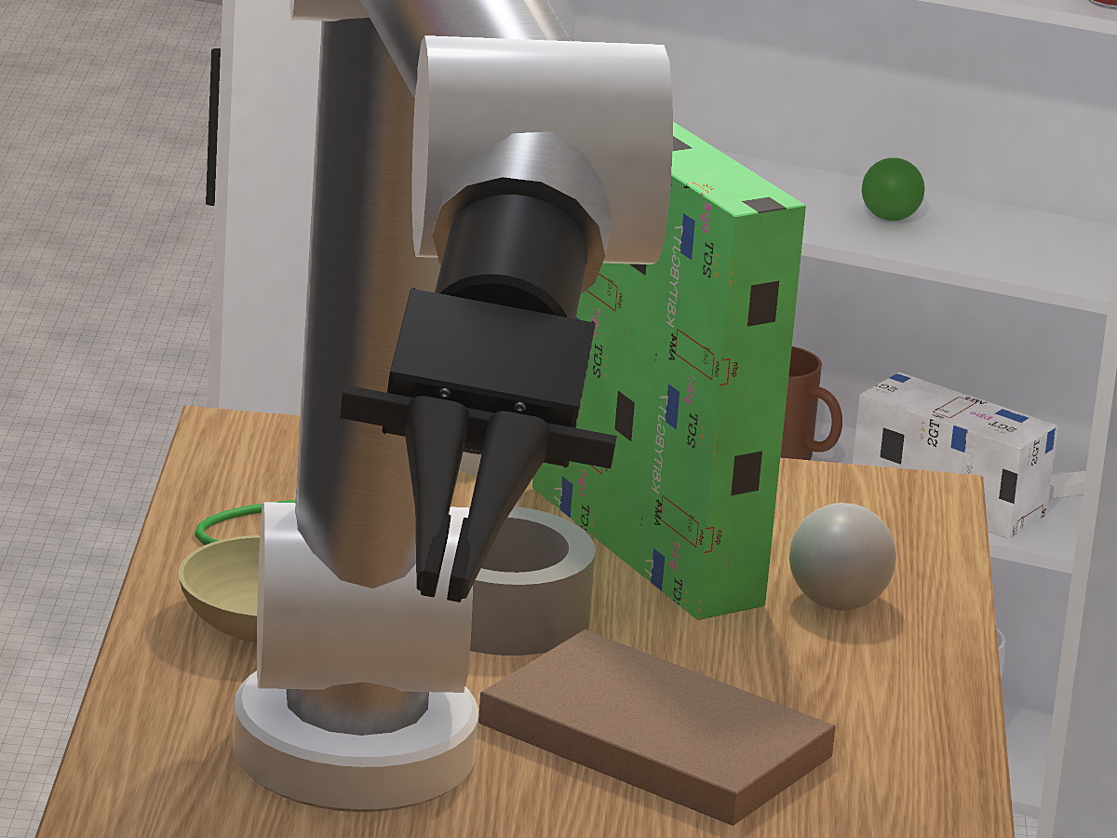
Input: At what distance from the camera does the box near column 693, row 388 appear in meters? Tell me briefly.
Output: Somewhere near 2.50 m.
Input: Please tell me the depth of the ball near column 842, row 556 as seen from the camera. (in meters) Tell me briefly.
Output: About 2.53 m from the camera.
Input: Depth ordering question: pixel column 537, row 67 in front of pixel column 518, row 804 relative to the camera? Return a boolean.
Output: true
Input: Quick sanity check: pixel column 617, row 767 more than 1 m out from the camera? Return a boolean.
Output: true
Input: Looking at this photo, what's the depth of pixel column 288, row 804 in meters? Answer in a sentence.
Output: The depth is 2.30 m.
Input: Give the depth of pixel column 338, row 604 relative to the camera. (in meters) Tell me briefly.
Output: 2.26 m or so.
